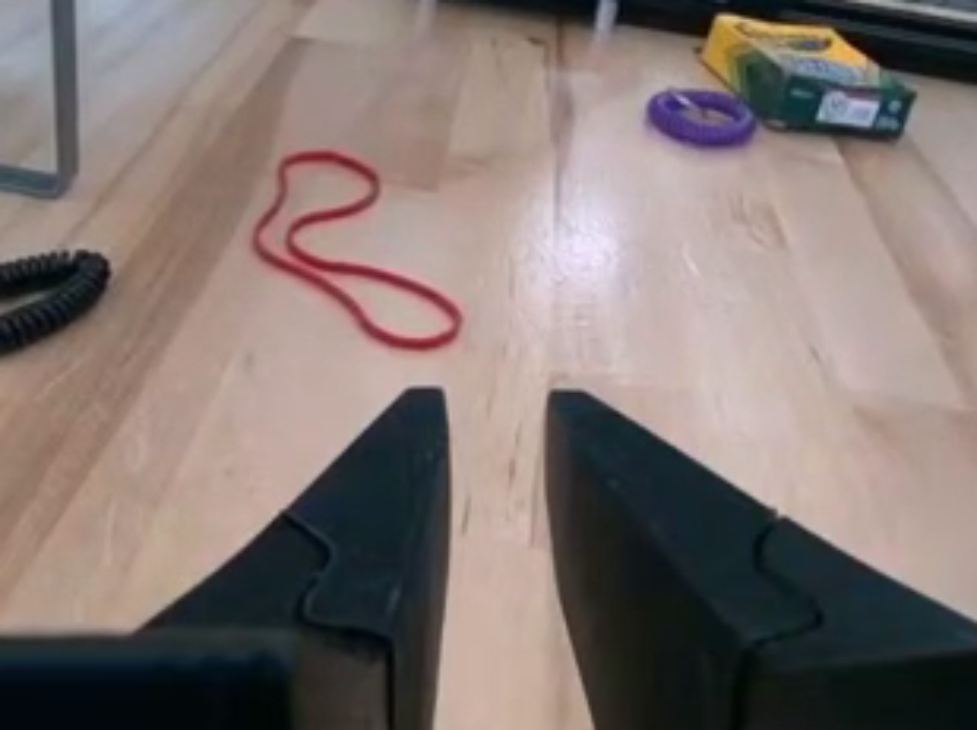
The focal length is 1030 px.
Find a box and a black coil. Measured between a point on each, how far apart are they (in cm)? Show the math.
Box: pixel (817, 86), depth ≈ 49.9 cm
Black coil: pixel (58, 273), depth ≈ 30.8 cm
Gap in the image plane ≈ 31.8 cm
Depth gap = 49.9 - 30.8 = 19.1 cm
Distance = √(gap in the image plane² + depth gap²) = √(31.8² + 19.1²) = 37.1 cm
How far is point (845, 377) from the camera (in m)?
0.33
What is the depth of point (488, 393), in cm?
29.6
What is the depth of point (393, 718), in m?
0.06
